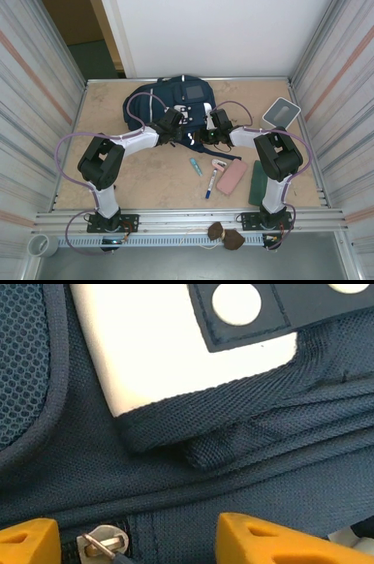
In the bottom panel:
In the eye-in-hand camera, how far vertically is the metal zip slider @ (104,541) from the gripper's approach line? I need it in m. Looks like 0.008 metres down.
